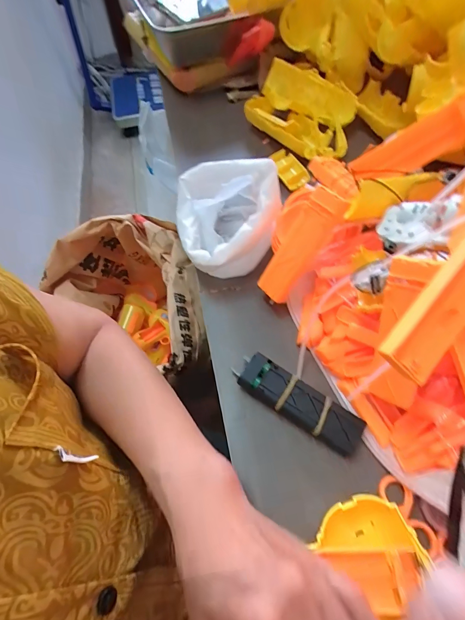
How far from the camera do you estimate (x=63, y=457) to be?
0.17 meters

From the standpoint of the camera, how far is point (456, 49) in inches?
10.81

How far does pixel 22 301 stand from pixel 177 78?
0.48 metres

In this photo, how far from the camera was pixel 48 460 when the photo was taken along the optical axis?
6.85 inches

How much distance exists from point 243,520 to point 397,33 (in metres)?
0.53

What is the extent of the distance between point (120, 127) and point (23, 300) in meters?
1.71

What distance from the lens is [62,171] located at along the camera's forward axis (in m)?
1.01

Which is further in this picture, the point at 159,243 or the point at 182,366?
the point at 159,243

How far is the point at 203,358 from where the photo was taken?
1.756 ft

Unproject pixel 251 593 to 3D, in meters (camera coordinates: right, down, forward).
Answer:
(0.009, 0.135, 0.156)

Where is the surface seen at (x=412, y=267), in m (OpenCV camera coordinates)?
(0.124, -0.029, 0.226)

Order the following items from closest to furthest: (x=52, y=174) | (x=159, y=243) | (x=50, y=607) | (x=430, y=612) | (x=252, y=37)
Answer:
(x=430, y=612) → (x=50, y=607) → (x=252, y=37) → (x=159, y=243) → (x=52, y=174)

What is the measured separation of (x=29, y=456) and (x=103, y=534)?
0.07 m

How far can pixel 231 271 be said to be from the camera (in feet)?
1.13

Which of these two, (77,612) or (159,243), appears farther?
(159,243)

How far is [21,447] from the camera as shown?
0.17 meters

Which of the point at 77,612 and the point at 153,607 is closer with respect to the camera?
the point at 77,612

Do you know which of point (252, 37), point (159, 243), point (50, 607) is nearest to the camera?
point (50, 607)

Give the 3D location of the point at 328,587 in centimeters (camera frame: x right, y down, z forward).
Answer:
(5.1, 14.7, 17.3)

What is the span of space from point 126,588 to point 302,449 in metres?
0.15

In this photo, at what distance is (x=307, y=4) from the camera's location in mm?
494

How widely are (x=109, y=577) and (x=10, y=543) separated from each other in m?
0.07

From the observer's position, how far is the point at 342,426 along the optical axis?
0.27 meters
